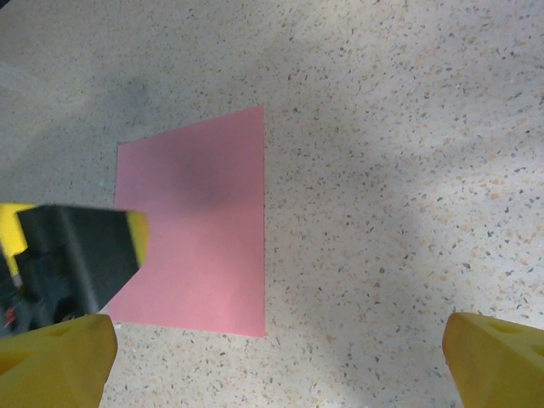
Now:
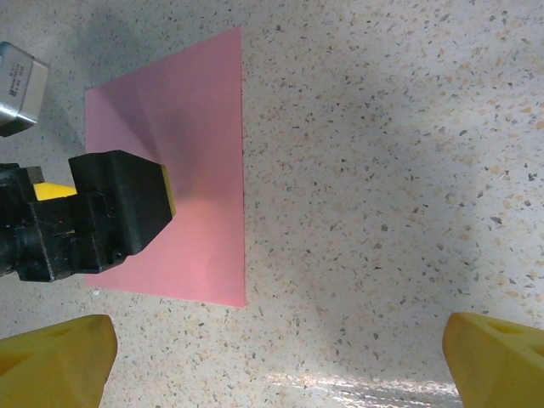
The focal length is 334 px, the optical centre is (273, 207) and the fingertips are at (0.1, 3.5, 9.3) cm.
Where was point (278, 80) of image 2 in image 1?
[295, 150]
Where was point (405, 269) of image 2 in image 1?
[399, 304]
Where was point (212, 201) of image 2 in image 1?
[236, 246]
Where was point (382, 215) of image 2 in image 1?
[380, 260]
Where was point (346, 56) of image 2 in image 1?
[350, 136]
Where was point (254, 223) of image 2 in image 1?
[273, 264]
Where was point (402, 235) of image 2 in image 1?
[396, 276]
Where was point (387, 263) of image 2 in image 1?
[384, 299]
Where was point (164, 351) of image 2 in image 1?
[185, 380]
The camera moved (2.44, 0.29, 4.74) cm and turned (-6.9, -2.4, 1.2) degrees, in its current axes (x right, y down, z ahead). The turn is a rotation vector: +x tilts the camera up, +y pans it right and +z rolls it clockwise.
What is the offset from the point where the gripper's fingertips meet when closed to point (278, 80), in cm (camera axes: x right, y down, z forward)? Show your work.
In image 1: (295, 150)
Lens distortion: small
With the camera's turn undone = (295, 150) rotated by (6.9, 2.4, -1.2) degrees = (308, 107)
Parallax in x = 308 - 278 = 30 px
Pixels from centre = 308 - 273 = 35 px
Depth = (focal length * move right - pixels from centre * move ahead) / parallax = (334 * 2.44 - 35 * 4.74) / 30 = (814.96 - 165.9) / 30 = 649.06 / 30 = 21.6 cm
Right of the camera = (x - centre x) * depth / focal length = (278 - 273) * 21.6 / 334 = 0.3 cm
Down from the camera = (y - centre y) * depth / focal length = (80 - 207) * 21.6 / 334 = -8.2 cm
From the fingertips = (right, down, depth) - fingertips = (0.3, -8.2, 21.6) - (0.1, 3.5, 9.3) = (0.2, -11.7, 12.3) cm
Between the fingers? no
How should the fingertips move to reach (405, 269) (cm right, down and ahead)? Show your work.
In image 1: (399, 304)
Lens distortion: small
With the camera's turn undone = (399, 304) rotated by (6.9, 2.4, -1.2) degrees = (413, 260)
Parallax in y = 260 - 269 = -9 px, too small to triangulate
Estimated depth ≈ 17.0 cm
Right of the camera = (x - centre x) * depth / focal length = (405 - 273) * 17.0 / 334 = 6.7 cm
Down from the camera = (y - centre y) * depth / focal length = (269 - 207) * 17.0 / 334 = 3.2 cm
From the fingertips = (right, down, depth) - fingertips = (6.7, 3.2, 17.0) - (0.1, 3.5, 9.3) = (6.6, -0.3, 7.7) cm
Between the fingers? no
